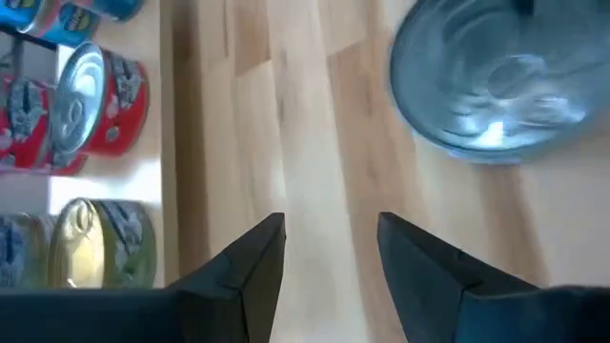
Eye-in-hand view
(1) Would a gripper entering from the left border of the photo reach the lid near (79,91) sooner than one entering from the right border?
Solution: Yes.
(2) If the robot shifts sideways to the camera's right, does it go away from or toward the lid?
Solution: Away from.
